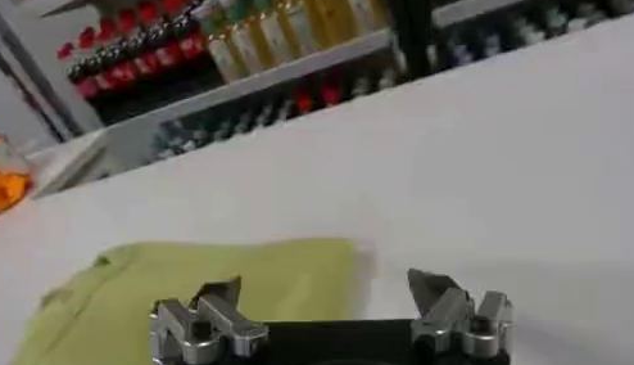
Which is nearest the camera out of pixel [36, 166] and pixel [132, 185]?
The nearer one is pixel [132, 185].
Which is nearest the camera out of pixel [137, 98] and pixel [512, 131]?
The nearer one is pixel [512, 131].
Which is nearest the camera out of pixel [139, 293] and pixel [153, 28]?
The nearer one is pixel [139, 293].
What's the z-distance of pixel [143, 279] from the camera? In centimeters, please.
Its depth is about 36.3 centimetres.
